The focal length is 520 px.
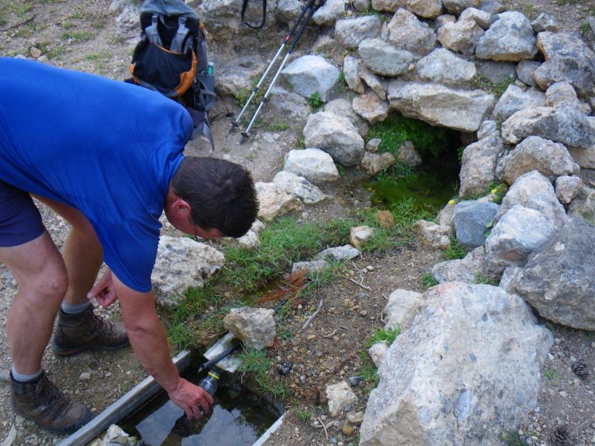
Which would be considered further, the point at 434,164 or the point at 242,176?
the point at 434,164

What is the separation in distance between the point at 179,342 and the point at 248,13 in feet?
13.8

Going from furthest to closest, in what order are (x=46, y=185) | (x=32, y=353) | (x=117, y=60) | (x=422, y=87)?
(x=117, y=60), (x=422, y=87), (x=32, y=353), (x=46, y=185)

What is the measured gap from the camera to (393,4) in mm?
5788

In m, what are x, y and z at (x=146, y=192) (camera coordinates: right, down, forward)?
(-0.59, -0.12, 2.03)

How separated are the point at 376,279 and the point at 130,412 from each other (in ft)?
6.19

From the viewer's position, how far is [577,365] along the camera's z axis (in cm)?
274

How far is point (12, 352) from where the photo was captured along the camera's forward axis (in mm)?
2680

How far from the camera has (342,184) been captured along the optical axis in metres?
5.27

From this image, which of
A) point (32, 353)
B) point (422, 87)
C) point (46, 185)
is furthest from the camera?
point (422, 87)

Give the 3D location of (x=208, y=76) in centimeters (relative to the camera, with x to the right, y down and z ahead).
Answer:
(-94, -154, 546)

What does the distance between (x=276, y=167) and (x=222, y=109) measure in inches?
46.6

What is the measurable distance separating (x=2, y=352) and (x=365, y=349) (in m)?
2.34

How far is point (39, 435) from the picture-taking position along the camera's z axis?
2.88 metres

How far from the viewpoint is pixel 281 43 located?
6281 mm

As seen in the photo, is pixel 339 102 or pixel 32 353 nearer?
pixel 32 353

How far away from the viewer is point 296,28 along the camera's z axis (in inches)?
241

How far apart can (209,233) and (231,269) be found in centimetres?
170

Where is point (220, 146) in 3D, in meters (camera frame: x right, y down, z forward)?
(-0.82, -0.82, 5.53)

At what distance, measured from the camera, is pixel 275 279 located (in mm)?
3999

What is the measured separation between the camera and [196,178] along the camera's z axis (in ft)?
6.85

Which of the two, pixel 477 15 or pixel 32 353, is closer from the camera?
pixel 32 353

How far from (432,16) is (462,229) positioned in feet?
9.51
